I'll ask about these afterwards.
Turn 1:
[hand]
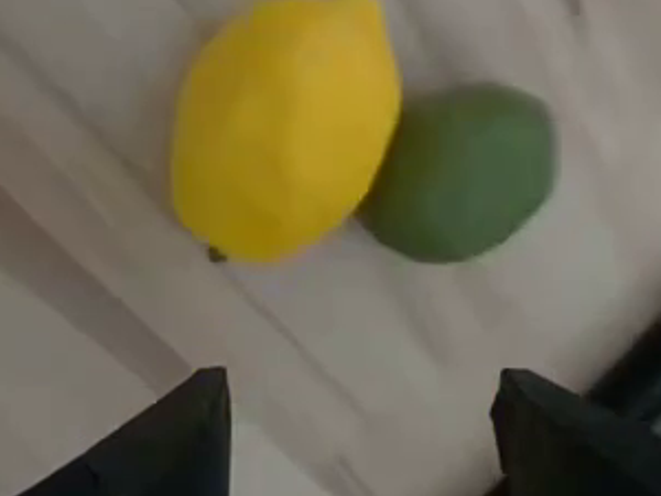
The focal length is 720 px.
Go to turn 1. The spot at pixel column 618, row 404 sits 265 millimetres from the camera.
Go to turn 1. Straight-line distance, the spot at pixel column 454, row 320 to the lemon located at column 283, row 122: 108 millimetres.
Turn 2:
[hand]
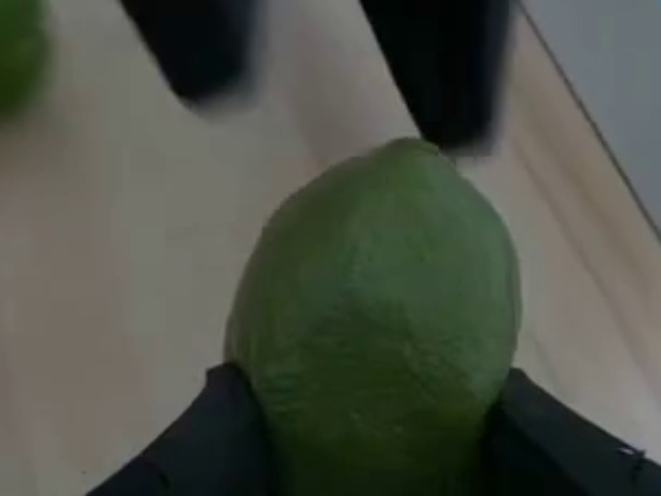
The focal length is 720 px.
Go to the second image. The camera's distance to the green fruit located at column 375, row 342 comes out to 87 millimetres.
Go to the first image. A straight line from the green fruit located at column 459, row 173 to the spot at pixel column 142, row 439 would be 117 millimetres long.
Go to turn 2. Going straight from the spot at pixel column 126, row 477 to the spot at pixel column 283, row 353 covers 26 millimetres.
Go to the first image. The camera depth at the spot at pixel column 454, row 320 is 234 millimetres.
